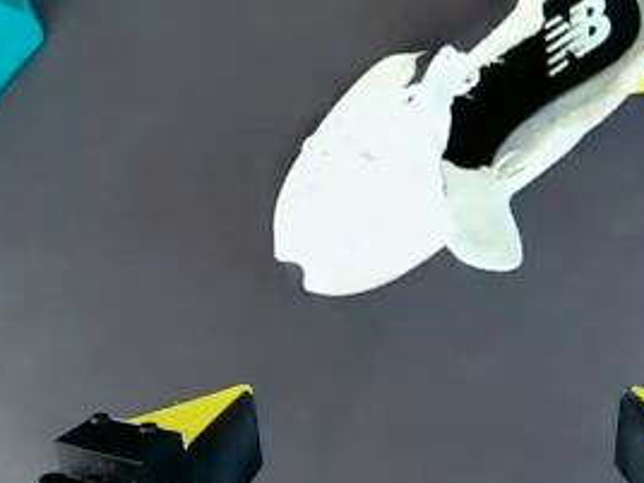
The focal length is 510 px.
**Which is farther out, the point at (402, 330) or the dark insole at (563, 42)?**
point at (402, 330)

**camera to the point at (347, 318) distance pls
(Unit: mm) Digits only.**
342

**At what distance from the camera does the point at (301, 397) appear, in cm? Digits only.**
35.5

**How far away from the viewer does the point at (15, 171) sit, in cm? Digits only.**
34.3

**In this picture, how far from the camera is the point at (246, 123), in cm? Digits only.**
32.3

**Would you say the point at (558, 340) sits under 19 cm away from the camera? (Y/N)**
N

